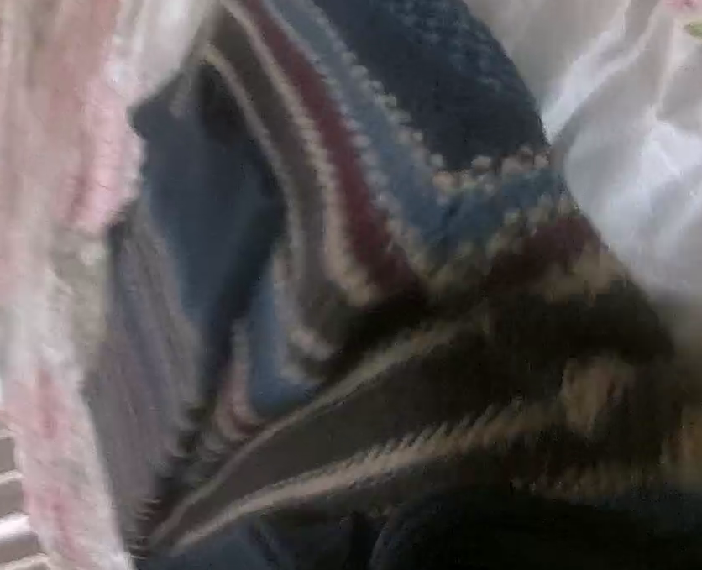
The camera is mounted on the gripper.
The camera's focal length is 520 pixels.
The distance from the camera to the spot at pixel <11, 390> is 0.898 meters.
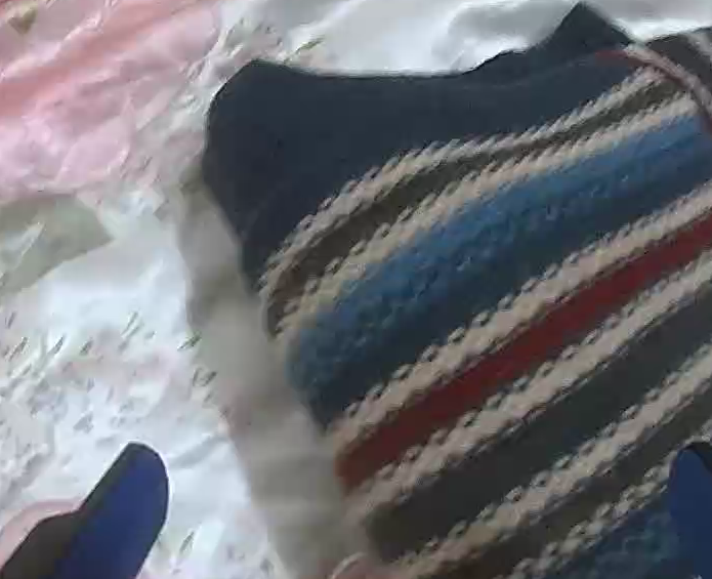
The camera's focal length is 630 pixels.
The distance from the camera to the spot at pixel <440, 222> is 0.188 meters.
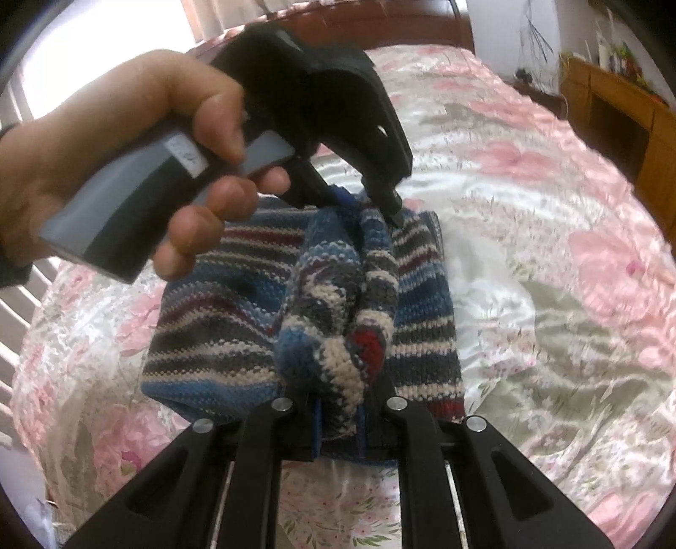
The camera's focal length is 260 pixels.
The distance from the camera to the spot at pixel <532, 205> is 0.237 meters.
